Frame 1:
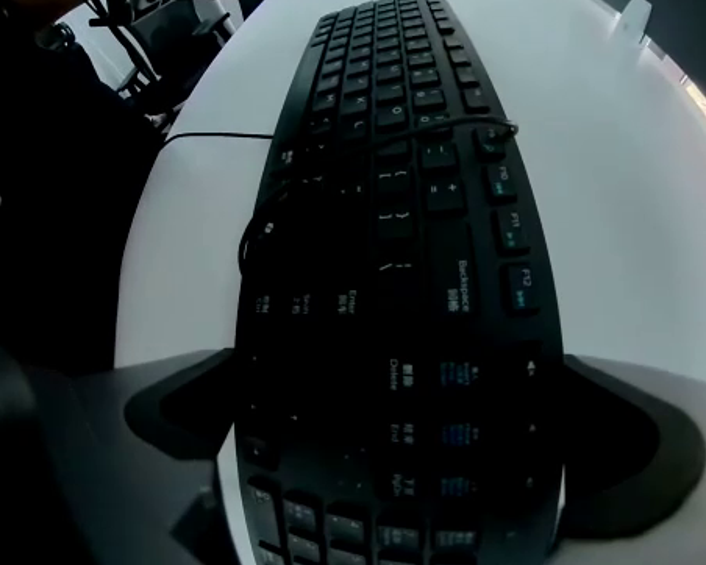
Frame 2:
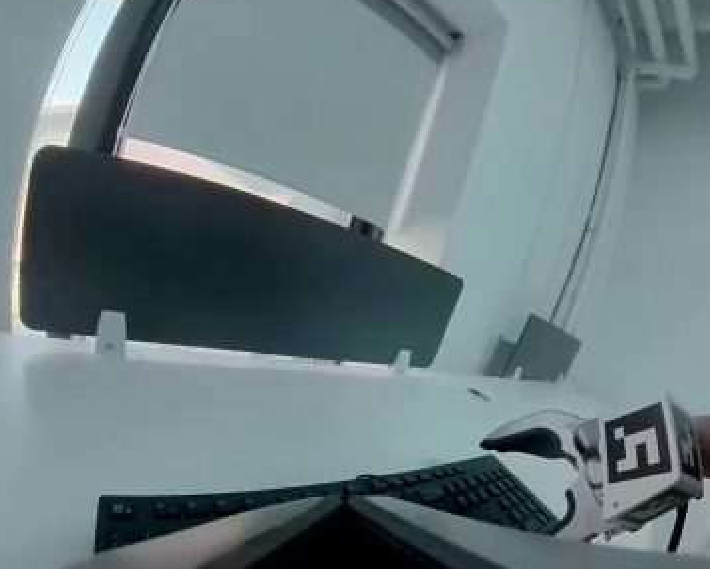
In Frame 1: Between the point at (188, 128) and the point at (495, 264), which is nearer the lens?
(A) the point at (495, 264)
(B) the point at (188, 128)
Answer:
A
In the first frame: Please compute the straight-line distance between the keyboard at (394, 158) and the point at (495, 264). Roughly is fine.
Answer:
3 inches
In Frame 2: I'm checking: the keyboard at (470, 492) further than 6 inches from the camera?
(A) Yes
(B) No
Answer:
A
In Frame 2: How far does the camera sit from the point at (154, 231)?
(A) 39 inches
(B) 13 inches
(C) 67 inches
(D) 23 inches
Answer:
B
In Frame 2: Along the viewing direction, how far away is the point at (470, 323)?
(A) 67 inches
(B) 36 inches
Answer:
B
